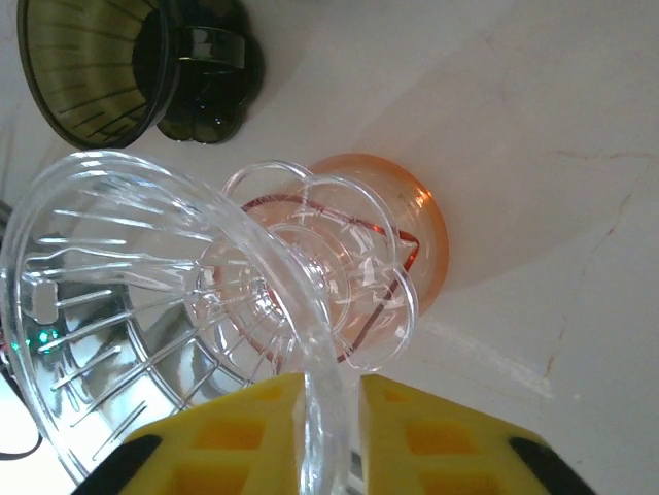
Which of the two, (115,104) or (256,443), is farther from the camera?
(115,104)

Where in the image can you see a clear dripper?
[175, 299]

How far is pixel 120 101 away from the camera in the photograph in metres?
0.239

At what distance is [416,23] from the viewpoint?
0.204m

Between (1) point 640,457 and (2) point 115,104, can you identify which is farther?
(2) point 115,104

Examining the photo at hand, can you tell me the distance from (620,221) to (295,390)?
181 mm

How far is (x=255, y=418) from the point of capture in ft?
0.231

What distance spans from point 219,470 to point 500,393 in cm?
20.7

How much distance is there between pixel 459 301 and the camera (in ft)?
0.736

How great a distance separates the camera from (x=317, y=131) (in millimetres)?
239

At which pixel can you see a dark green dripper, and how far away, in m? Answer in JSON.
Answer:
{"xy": [98, 62], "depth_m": 0.233}

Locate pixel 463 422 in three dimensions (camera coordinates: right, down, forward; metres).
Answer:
(0.023, 0.030, 0.069)

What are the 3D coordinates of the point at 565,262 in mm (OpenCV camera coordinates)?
(117, 7, 198)

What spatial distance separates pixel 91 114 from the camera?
0.224 m

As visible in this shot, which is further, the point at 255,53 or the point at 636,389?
the point at 255,53

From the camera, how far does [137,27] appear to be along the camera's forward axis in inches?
9.39

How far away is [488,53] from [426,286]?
12.3 cm

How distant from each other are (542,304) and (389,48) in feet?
0.508

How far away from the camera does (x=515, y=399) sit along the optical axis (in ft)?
0.729

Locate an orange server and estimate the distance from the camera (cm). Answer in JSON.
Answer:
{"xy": [412, 232], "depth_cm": 22.6}
